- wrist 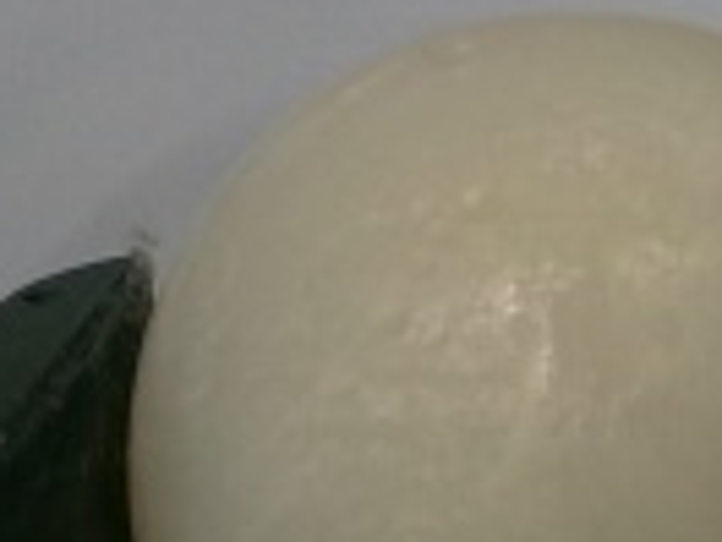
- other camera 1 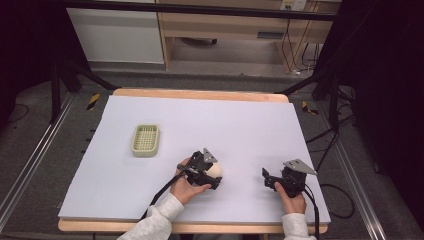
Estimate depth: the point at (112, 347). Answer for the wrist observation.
8.6 centimeters.
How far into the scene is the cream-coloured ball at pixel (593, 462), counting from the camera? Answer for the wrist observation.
6.9 centimeters.
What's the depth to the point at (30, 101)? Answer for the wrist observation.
13.1 centimeters.
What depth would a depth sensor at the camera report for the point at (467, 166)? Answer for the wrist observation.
7.8 centimeters.
